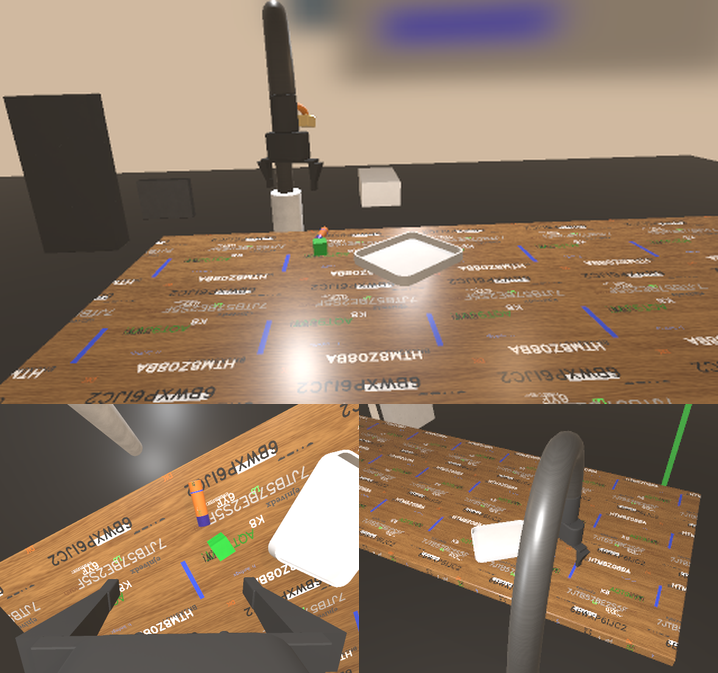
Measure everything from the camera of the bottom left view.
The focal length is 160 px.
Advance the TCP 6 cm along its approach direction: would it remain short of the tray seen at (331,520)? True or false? True
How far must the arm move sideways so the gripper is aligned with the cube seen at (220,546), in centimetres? 5.7 cm right
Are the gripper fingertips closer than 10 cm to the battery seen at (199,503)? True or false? False
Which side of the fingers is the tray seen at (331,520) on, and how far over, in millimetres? 236 mm right
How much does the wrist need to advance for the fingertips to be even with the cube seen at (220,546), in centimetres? About 10.4 cm
